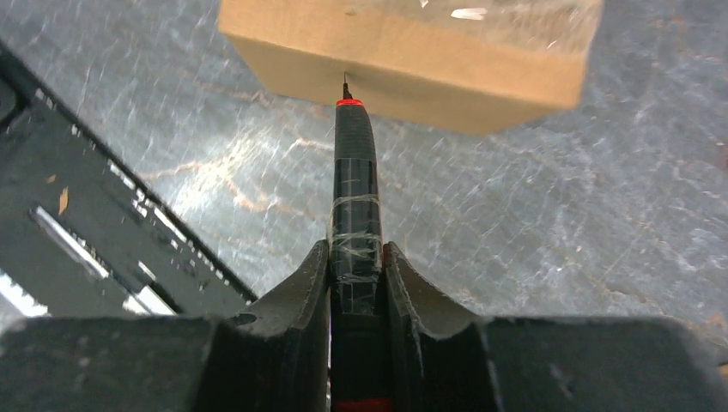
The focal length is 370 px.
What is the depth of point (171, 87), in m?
0.283
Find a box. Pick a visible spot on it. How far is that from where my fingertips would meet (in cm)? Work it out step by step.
Where the fingertips would meet: at (358, 249), depth ≈ 15.0 cm
Box: at (466, 66), depth ≈ 17.7 cm
Ahead = object depth - fingertip depth = 17.7 - 15.0 = 2.7 cm
Right of the fingertips ≈ 5.2 cm
Down from the fingertips ≈ -8.4 cm
Straight-line distance = sqrt(ahead^2 + right^2 + down^2) = sqrt(2.7^2 + 5.2^2 + (-8.4)^2) = 10.2 cm
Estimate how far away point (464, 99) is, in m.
0.200
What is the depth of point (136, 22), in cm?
27.9
